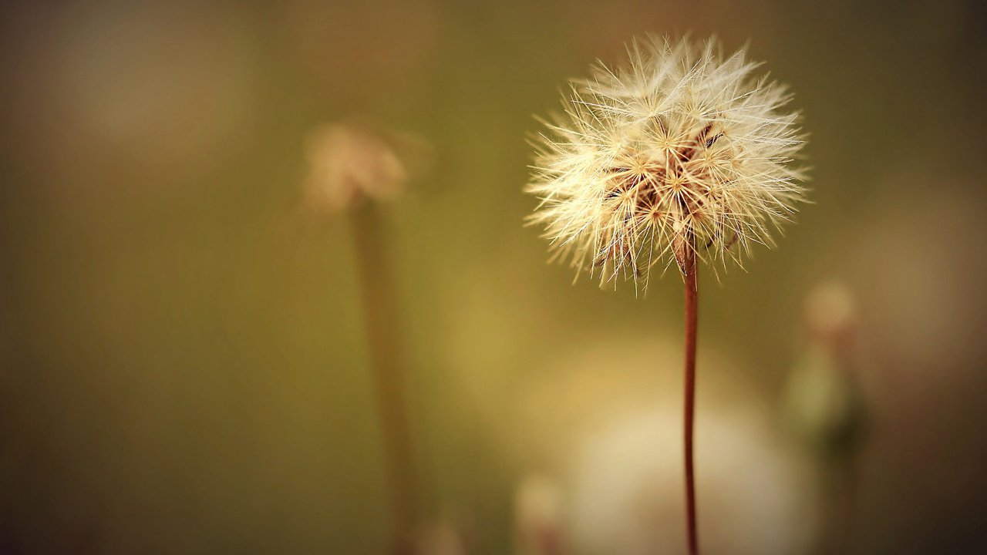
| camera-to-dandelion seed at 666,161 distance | 7.7 centimetres |
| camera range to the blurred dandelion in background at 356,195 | 12.1 centimetres |
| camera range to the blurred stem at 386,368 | 13.1 centimetres |
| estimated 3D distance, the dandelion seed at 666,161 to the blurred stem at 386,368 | 7.3 centimetres |
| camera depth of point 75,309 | 12.7 centimetres |
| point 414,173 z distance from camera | 12.2 centimetres |
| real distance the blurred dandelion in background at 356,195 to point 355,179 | 0.3 centimetres |
